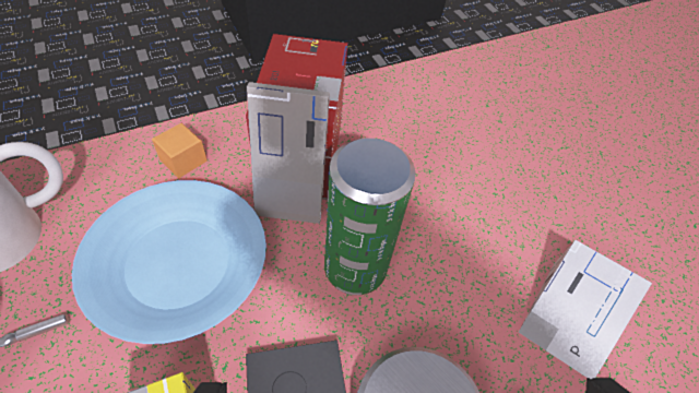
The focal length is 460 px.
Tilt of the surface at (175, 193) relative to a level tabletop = 29°
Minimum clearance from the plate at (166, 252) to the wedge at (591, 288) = 20.8 cm
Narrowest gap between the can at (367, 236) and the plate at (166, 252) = 4.7 cm
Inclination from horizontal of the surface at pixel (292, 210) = 78°
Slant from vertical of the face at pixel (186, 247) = 90°
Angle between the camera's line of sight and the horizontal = 53°
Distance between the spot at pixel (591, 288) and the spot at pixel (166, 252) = 34.2 cm
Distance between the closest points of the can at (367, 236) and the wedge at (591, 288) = 11.3 cm
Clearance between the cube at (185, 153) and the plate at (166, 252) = 1.8 cm
